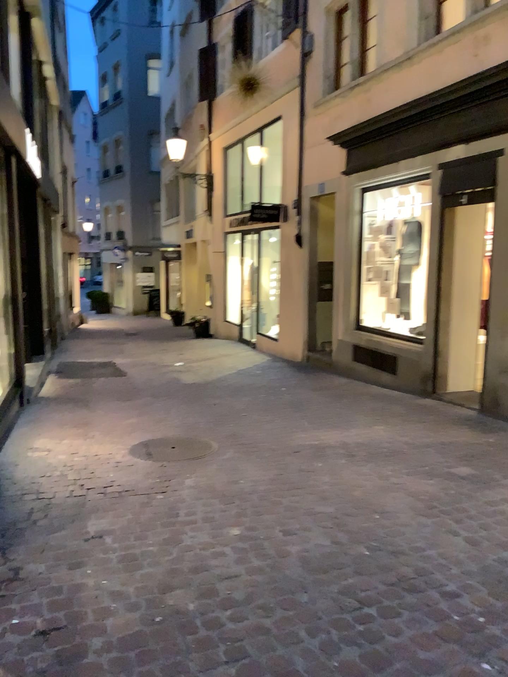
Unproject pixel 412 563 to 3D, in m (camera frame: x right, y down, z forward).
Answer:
(0.75, 1.09, 2.64)

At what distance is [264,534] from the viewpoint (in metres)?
2.94

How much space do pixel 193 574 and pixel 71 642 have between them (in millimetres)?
626

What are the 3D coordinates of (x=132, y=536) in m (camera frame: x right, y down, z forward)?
(-0.62, 1.06, 2.89)

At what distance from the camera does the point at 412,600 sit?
7.68 feet

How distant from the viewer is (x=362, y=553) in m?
2.74

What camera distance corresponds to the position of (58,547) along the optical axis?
9.06ft

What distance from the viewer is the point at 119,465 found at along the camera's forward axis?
4.03 meters

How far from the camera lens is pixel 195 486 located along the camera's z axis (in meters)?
3.65

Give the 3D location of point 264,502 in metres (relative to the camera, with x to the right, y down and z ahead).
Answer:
(0.07, 1.03, 3.38)

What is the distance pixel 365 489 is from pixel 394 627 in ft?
4.72

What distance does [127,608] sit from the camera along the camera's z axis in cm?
227

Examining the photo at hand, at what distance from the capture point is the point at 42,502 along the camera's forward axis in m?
3.31

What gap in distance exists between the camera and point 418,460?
415 cm

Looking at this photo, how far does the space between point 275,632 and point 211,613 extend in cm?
28
